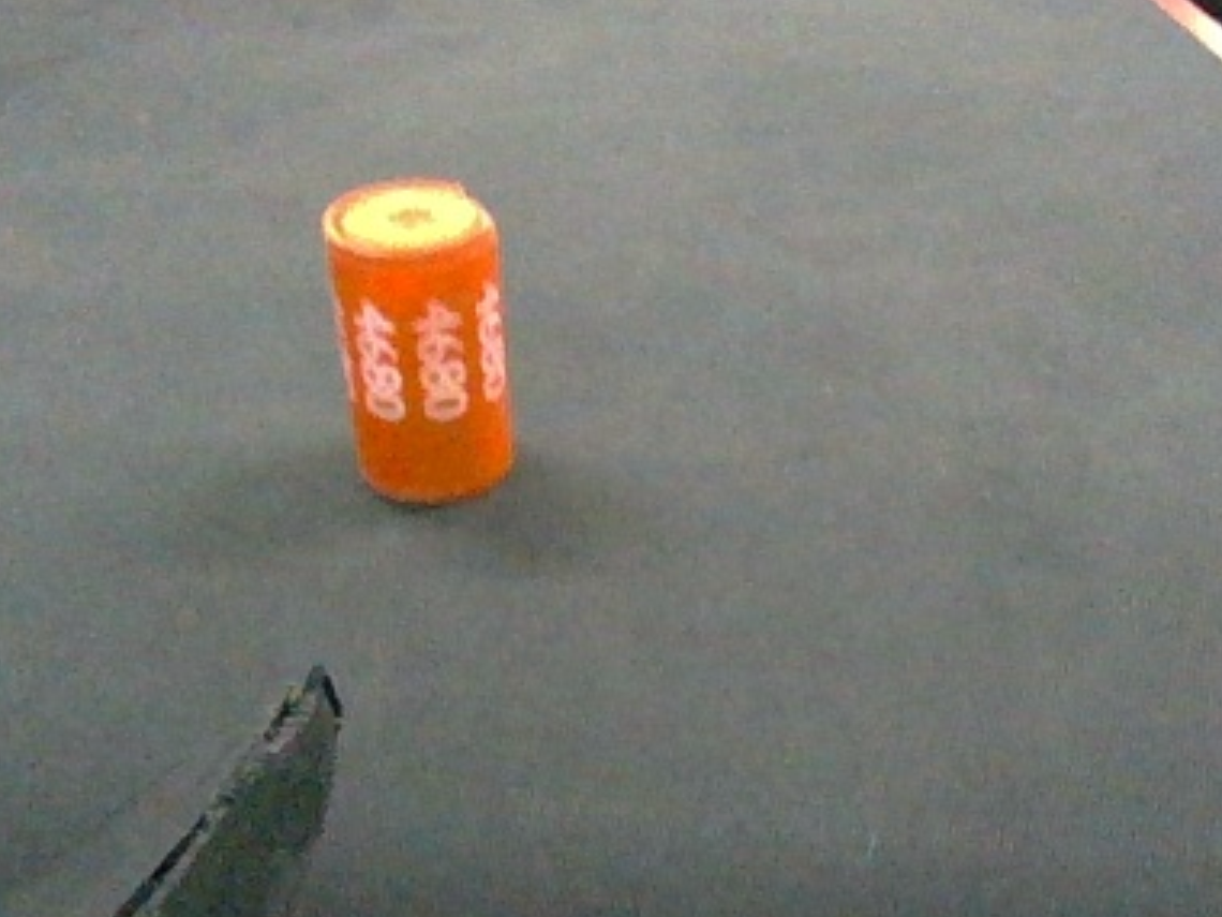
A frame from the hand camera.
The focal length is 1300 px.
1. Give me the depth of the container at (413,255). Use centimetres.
33.0 cm
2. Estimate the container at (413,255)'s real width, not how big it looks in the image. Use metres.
0.043 m
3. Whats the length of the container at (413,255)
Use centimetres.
8.9 cm
